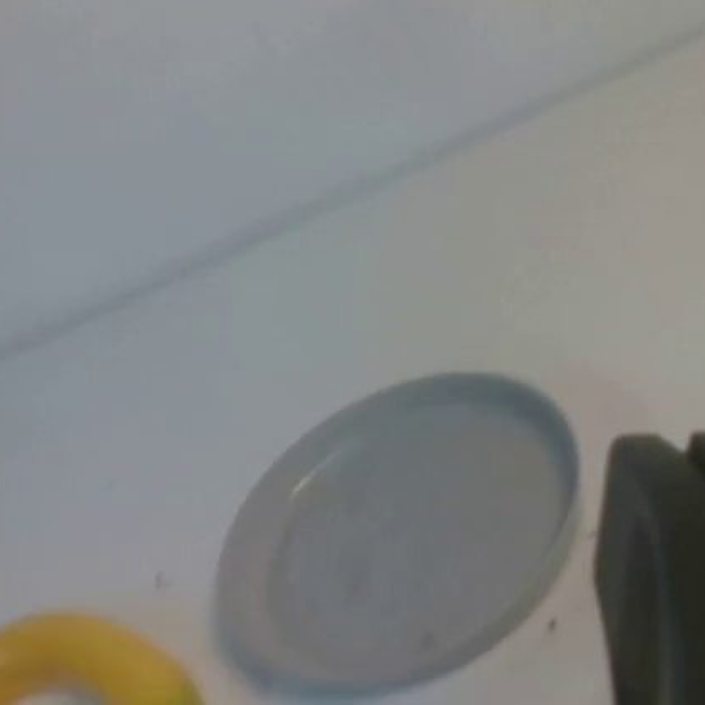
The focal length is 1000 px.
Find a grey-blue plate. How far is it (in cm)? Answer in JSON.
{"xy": [397, 541], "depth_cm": 46.4}
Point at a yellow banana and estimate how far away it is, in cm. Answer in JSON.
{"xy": [44, 653], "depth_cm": 49.7}
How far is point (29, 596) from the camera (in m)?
0.591
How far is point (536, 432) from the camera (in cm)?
47.1
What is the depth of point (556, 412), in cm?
45.7
